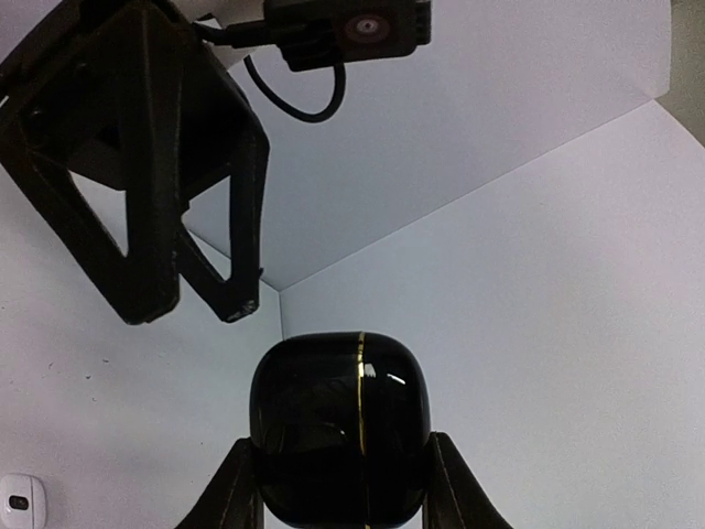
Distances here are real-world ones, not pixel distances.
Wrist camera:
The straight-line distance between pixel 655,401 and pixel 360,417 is fifty-two centimetres.
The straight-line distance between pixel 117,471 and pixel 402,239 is sixty-one centimetres.
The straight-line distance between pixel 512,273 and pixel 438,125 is twenty-seven centimetres.
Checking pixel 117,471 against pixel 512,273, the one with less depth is pixel 117,471.
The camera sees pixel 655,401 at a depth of thirty-six centimetres.
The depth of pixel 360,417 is eight centimetres.
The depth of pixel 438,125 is fifty-six centimetres.
